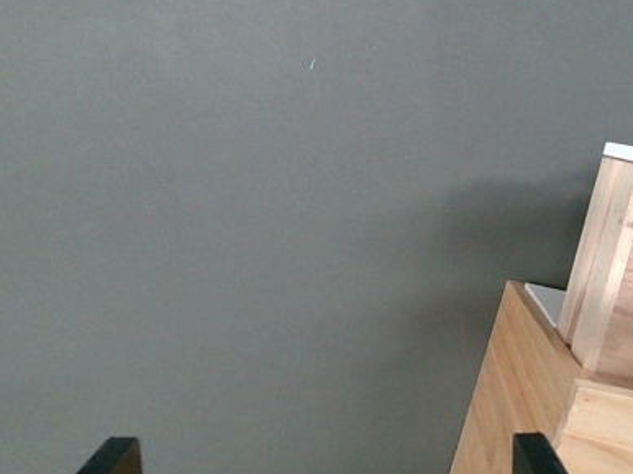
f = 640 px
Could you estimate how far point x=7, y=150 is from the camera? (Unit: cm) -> About 57.6 cm.
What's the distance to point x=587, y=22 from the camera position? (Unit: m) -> It's 0.504 m away.
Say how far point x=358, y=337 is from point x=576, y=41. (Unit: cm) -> Roughly 31.9 cm in a straight line.
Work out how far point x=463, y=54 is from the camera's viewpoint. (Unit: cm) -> 52.0 cm from the camera.
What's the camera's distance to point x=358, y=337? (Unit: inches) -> 23.1 in from the camera.
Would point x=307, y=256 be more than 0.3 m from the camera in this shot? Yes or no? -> Yes
